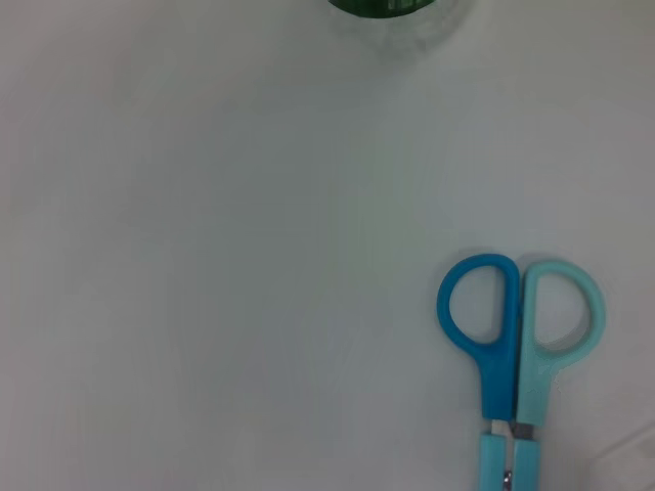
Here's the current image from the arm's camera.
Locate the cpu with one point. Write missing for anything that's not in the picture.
missing
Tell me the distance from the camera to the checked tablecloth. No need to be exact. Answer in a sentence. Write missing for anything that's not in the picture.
missing
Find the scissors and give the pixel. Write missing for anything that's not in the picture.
(517, 337)
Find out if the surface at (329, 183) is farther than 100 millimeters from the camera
Yes.
